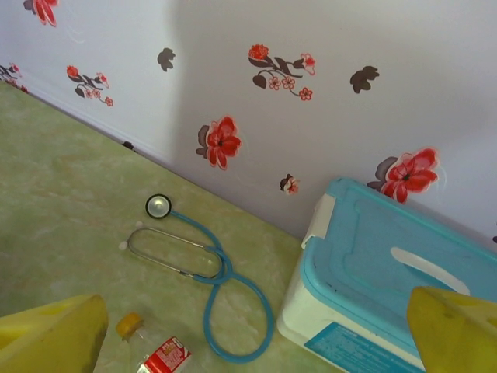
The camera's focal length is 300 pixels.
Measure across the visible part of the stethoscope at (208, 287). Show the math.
Real size ≈ 26.2 cm
Edge pixels: (155, 228), (265, 349)
Apparent size = √((265 - 155)² + (349 - 228)²) = 164 px
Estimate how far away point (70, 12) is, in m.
0.546
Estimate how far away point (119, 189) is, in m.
0.573
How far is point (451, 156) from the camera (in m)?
0.454
